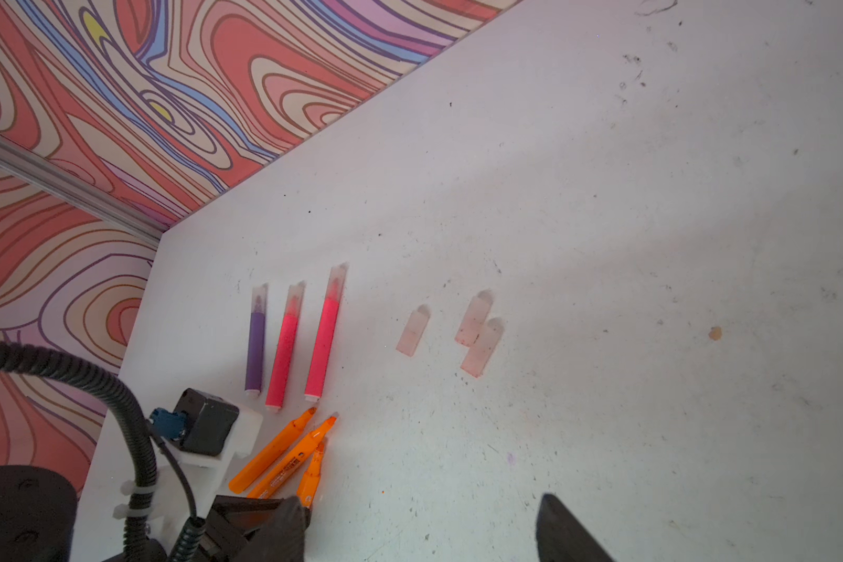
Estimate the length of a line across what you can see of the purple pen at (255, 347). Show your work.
Physical span ≈ 14.1 cm
Opposite edges: (253, 398), (259, 286)
Apparent span = √((259 - 253)² + (398 - 286)²) = 112 px
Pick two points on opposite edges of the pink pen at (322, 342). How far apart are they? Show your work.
Physical span ≈ 13.6 cm
Opposite edges: (311, 401), (339, 265)
Apparent span = √((339 - 311)² + (401 - 265)²) = 139 px
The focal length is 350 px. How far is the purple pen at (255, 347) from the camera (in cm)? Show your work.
Distance = focal length · physical span / apparent span = 350 · 14.1 / 112 = 44.1 cm
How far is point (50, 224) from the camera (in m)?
0.62
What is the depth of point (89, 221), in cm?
66.8
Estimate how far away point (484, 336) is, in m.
0.27
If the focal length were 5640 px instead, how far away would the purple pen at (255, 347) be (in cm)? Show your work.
Distance = focal length · physical span / apparent span = 5640 · 14.1 / 112 = 710.0 cm
